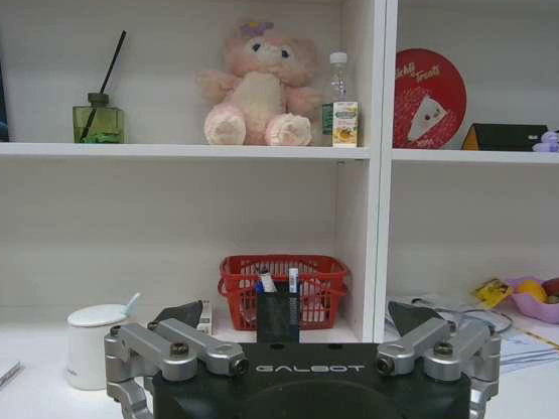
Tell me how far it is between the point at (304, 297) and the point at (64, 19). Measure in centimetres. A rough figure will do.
75 cm
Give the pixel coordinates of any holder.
(276, 317)
